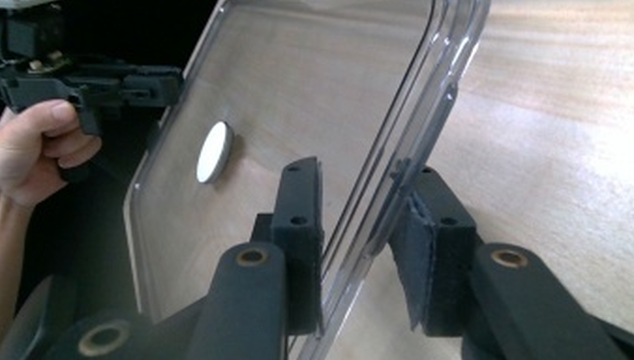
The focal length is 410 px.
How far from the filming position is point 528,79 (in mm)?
102

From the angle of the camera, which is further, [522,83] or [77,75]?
[77,75]

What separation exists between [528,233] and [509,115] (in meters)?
0.03

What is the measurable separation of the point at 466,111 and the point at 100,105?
0.30 meters

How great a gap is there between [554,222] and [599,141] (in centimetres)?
1.9

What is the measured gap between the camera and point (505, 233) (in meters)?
0.10

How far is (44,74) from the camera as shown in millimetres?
316

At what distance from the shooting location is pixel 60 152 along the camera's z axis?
333mm

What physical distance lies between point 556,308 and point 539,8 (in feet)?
0.28

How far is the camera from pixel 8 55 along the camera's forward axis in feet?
1.05

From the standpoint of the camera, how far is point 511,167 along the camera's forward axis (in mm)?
98

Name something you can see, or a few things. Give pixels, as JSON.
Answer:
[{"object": "lid", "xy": [317, 66]}]

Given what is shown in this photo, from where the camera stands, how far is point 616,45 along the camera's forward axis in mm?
88

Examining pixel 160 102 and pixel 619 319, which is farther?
pixel 160 102

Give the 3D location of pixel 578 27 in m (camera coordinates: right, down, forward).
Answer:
(0.063, -0.037, 0.096)

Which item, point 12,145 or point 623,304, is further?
point 12,145

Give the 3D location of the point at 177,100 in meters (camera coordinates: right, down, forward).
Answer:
(-0.114, -0.065, 0.331)

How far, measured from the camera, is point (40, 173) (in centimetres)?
34.0
